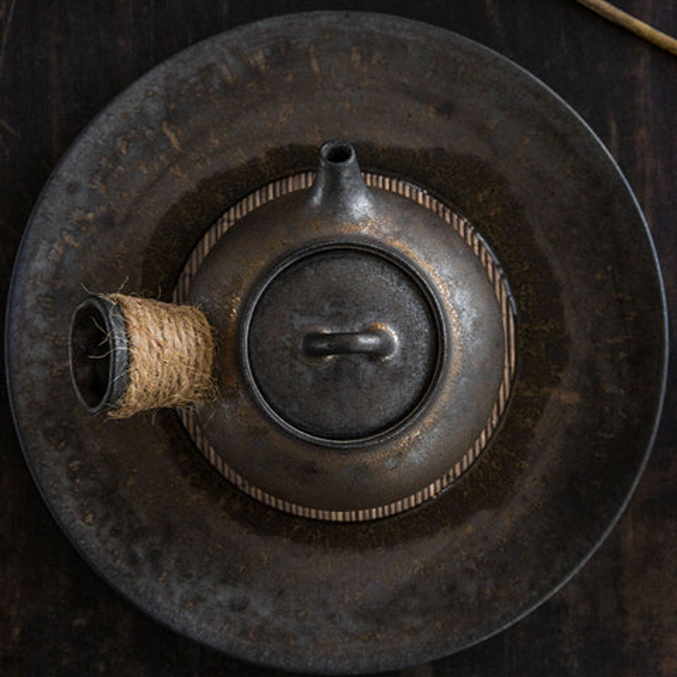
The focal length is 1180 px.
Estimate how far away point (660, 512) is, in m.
0.549
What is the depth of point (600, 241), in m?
0.503
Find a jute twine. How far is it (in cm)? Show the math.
Position in the image: (164, 356)
Edge pixels: (161, 302), (167, 405)
Apparent span = √((167 - 161)² + (405 - 302)²) = 103 px
Actual span ≈ 3.7 cm
Depth = focal length · actual span / apparent span = 1180 · 3.7 / 103 = 42.4 cm
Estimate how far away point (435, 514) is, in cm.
50.5
